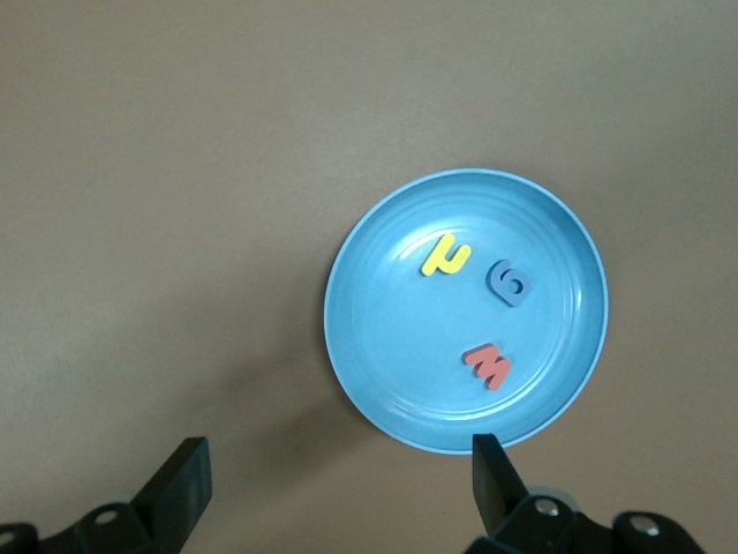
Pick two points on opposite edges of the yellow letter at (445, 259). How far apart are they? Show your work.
Real size ≈ 2.3 cm
Edge pixels: (432, 250), (460, 269)
Size in pixels = √((460 - 432)² + (269 - 250)²) = 34 px
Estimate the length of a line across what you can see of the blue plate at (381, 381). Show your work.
Real size ≈ 19.6 cm
Edge pixels: (325, 338), (605, 284)
Size in pixels = √((605 - 325)² + (338 - 284)²) = 285 px
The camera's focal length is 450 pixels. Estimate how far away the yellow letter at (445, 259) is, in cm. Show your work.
Distance = focal length · real size / size in pixels = 450 · 2.3 / 34 = 30.4 cm
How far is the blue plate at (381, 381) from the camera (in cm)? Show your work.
Distance = focal length · real size / size in pixels = 450 · 19.6 / 285 = 30.9 cm
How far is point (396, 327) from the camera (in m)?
0.318
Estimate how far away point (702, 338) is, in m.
0.344
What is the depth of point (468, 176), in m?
0.294
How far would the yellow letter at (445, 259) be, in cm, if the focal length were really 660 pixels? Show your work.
Distance = focal length · real size / size in pixels = 660 · 2.3 / 34 = 44.6 cm
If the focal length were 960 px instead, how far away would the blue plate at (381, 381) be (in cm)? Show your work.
Distance = focal length · real size / size in pixels = 960 · 19.6 / 285 = 66.0 cm
